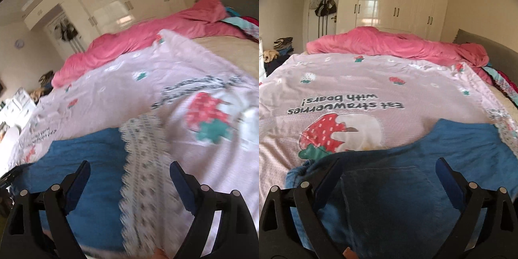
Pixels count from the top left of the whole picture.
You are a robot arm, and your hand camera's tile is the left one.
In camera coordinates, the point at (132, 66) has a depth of 44.5 centimetres.
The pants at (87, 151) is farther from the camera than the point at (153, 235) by 12.7 centimetres.
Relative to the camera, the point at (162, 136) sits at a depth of 17.1 centimetres.
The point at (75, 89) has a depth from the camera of 57.6 centimetres.
